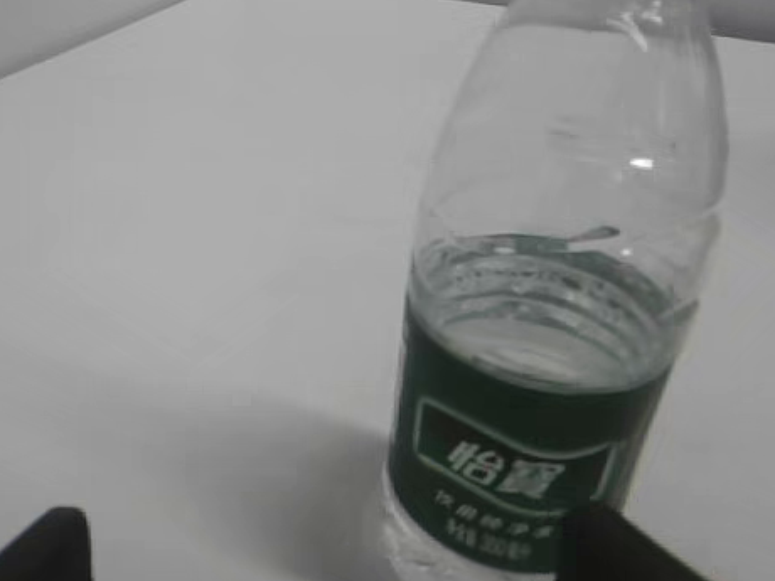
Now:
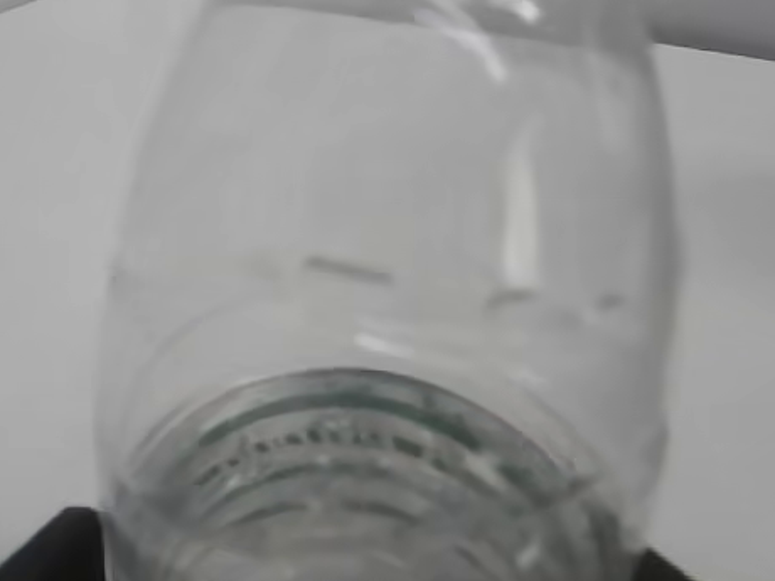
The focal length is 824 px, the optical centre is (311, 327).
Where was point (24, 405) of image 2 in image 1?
[220, 301]
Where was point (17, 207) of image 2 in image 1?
[188, 169]
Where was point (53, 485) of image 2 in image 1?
[249, 350]
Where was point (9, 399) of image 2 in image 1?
[209, 297]
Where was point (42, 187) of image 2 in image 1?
[204, 155]
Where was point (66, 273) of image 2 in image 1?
[232, 216]
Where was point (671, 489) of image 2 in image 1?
[697, 367]
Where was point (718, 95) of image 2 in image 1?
[763, 85]
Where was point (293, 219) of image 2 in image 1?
[401, 180]
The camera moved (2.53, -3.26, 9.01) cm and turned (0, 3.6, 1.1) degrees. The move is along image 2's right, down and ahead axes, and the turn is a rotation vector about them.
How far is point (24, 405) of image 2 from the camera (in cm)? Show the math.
In image 1: (220, 301)
Lens distortion: small
Corrected for the turn = (220, 301) rotated by (0, -3.6, -1.1) degrees = (167, 303)
Parallax in x = 167 − 24 = 143 px
Pixels from centre = 167 − 311 = -144 px
Depth = (focal length × move right − pixels from centre × move ahead) ÷ parallax = (824 × 2.53 − (-144) × 9.01) ÷ 143 = (2084.72 − (-1297.44)) ÷ 143 = 3382.16 ÷ 143 = 23.7 cm
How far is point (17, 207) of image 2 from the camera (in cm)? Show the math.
In image 1: (188, 169)
Lens distortion: small
Corrected for the turn = (188, 169) rotated by (0, -3.6, -1.1) degrees = (131, 170)
Parallax in x = 131 − 17 = 114 px
Pixels from centre = 131 − 311 = -180 px
Depth = (focal length × move right − pixels from centre × move ahead) ÷ parallax = (824 × 2.53 − (-180) × 9.01) ÷ 114 = (2084.72 − (-1621.8)) ÷ 114 = 3706.52 ÷ 114 = 32.5 cm
